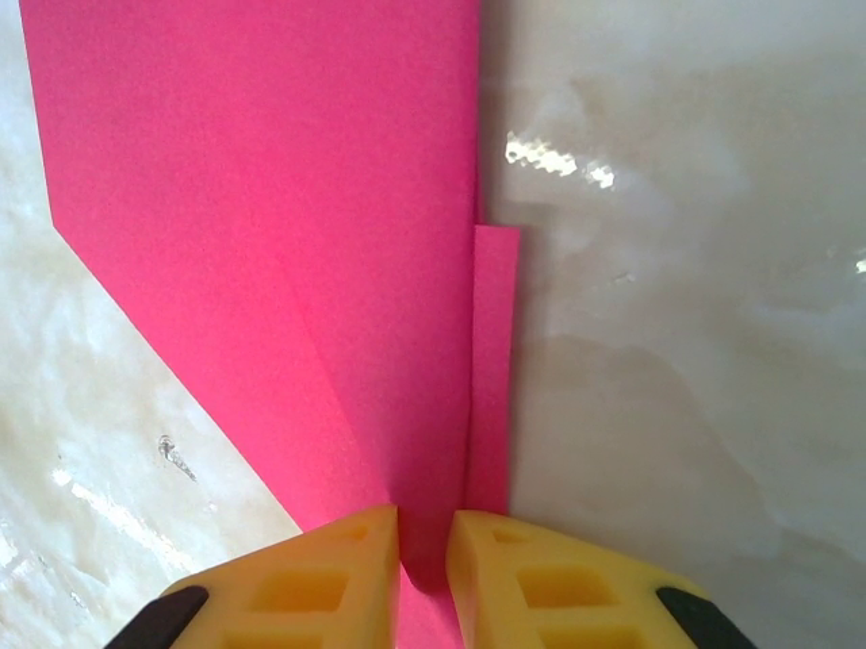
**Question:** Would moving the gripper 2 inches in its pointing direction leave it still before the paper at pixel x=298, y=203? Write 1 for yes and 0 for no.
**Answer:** 0

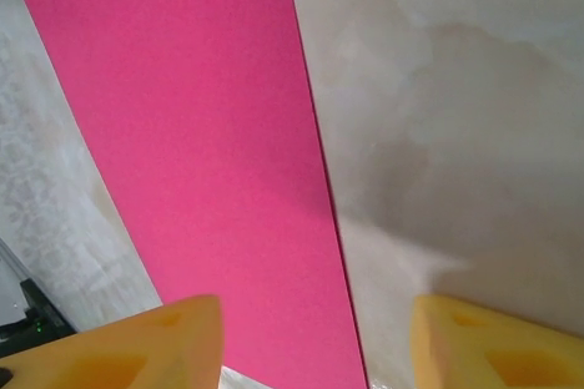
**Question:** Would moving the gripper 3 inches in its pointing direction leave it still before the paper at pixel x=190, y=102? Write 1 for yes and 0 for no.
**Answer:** 0

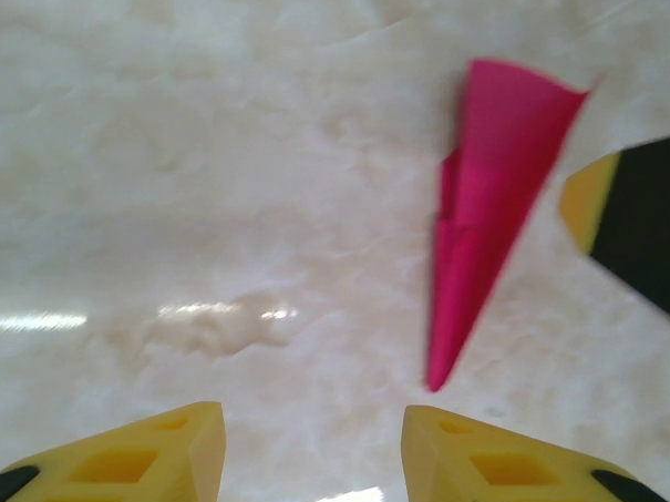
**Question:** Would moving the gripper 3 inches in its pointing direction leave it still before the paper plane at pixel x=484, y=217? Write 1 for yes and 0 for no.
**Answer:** 1

